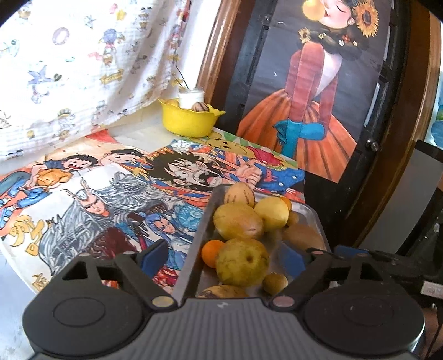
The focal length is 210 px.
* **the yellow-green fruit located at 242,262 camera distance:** 16.7 cm
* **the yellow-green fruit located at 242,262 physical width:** 4.8 cm
